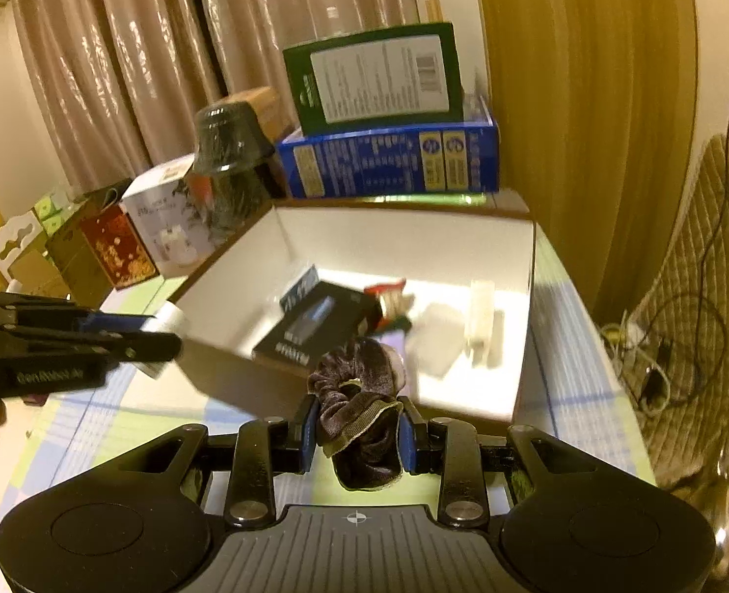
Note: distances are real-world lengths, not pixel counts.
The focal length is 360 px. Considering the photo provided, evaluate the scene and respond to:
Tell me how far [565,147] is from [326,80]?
18.27 inches

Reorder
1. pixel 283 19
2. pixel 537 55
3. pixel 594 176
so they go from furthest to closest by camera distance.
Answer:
pixel 283 19 > pixel 594 176 > pixel 537 55

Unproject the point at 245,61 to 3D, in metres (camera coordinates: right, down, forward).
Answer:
(-0.462, -0.940, 1.189)

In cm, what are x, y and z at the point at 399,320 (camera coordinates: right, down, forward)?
(3.8, 2.6, 39.9)

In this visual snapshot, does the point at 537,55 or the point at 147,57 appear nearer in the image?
the point at 537,55

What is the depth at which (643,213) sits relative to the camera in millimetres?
646

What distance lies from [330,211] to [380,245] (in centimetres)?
7.5

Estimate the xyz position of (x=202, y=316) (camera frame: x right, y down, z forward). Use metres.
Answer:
(-0.184, 0.021, 0.391)

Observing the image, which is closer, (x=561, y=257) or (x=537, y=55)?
(x=537, y=55)

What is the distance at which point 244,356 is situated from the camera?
261 millimetres

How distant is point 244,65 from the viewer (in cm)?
119.6

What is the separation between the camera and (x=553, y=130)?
0.562 m

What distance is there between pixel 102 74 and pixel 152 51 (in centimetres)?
27.2

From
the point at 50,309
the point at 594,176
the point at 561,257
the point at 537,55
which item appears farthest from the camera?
the point at 561,257

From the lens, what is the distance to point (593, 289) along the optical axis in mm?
783

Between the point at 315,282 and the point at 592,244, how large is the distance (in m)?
0.632

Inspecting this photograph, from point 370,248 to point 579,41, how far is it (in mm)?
535

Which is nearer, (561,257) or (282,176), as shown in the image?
(282,176)

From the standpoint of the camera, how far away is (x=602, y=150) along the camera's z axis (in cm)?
57.0

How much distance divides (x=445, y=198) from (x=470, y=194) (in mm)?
33

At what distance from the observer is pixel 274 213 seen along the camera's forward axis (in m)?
0.487

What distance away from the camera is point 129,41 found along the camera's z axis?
1.021 metres

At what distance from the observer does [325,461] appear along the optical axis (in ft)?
1.024
